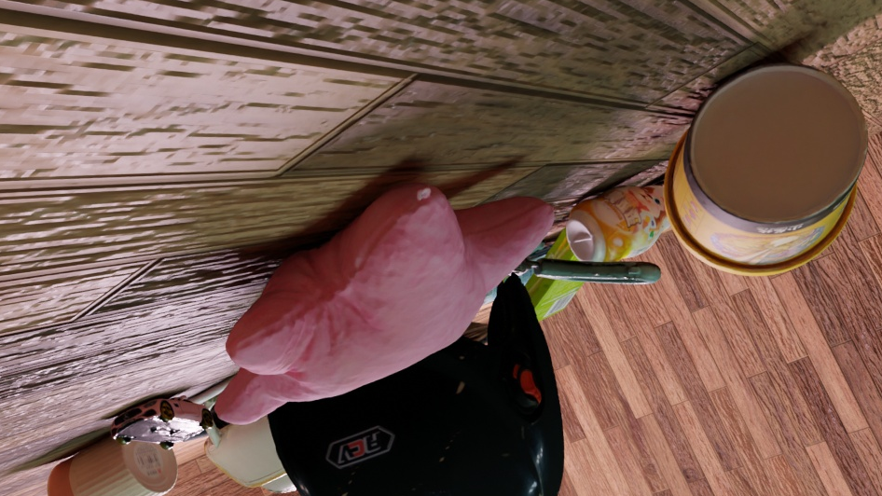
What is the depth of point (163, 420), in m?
0.763
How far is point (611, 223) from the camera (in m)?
0.721
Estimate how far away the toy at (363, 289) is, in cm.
42.1
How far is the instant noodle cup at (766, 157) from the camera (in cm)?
52.6
